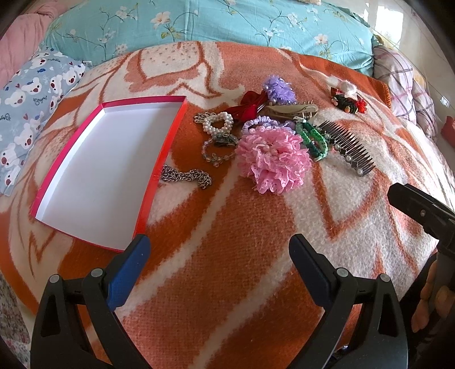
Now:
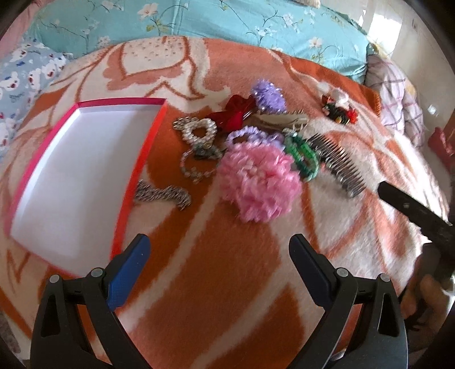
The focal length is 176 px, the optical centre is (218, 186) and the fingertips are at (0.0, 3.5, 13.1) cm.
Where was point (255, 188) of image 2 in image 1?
[268, 160]
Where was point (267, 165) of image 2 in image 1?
[278, 143]
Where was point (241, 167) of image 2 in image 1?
[255, 145]
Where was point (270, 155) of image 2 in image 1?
[280, 135]
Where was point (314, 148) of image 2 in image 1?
[323, 132]
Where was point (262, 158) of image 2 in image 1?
[274, 139]
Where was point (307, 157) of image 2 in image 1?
[317, 140]
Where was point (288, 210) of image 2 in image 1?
[301, 182]
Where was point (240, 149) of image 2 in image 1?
[254, 132]
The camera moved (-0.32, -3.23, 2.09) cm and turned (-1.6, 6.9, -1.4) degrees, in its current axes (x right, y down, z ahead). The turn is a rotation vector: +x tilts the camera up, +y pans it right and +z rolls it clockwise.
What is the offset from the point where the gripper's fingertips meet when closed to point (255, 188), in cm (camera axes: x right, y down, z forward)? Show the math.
Same point in image 1: (268, 160)
Lens distortion: small
Corrected for the turn = (268, 160) rotated by (1.6, -6.9, 1.4) degrees = (247, 157)
Disparity in y = 157 - 188 = -31 px
Pixels from centre = 157 - 186 = -29 px
Depth = (focal length * move down - pixels from centre * move ahead) / disparity = (176 * (-3.23) - (-29) * 2.09) / (-31) = (-568.48 - (-60.61)) / (-31) = -507.87 / (-31) = 16.4 cm
Right of the camera = (x - centre x) * depth / focal length = (255 - 218) * 16.4 / 176 = 3.4 cm
Down from the camera = (y - centre y) * depth / focal length = (188 - 186) * 16.4 / 176 = 0.2 cm
Offset = (right, down, depth) - fingertips = (3.4, 0.2, 16.4) - (0.0, 3.5, 13.1) = (3.4, -3.3, 3.3) cm
Between the fingers? no
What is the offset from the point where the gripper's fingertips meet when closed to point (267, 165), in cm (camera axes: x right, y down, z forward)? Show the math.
Same point in image 1: (278, 143)
Lens distortion: too large to triangulate
Depth by eye ≈ 17.2 cm
Right of the camera = (x - centre x) * depth / focal length = (267 - 218) * 17.2 / 176 = 4.8 cm
Down from the camera = (y - centre y) * depth / focal length = (165 - 186) * 17.2 / 176 = -2.1 cm
Offset = (right, down, depth) - fingertips = (4.8, -2.1, 17.2) - (0.0, 3.5, 13.1) = (4.8, -5.6, 4.1) cm
Between the fingers? no
